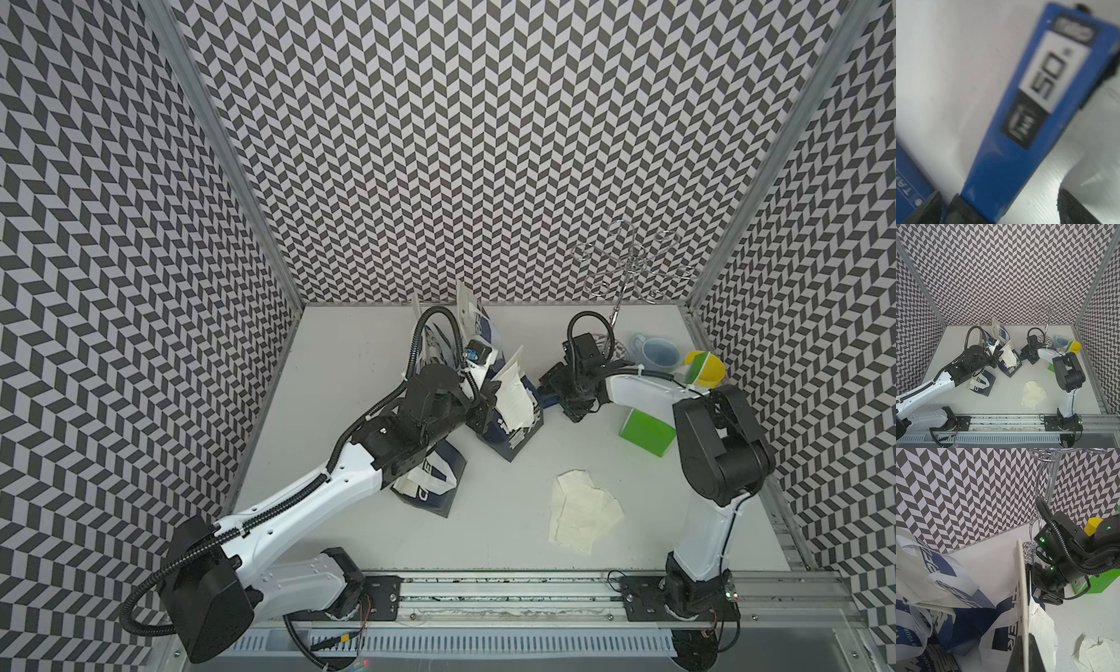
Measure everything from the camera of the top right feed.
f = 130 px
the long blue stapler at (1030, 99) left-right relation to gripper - right
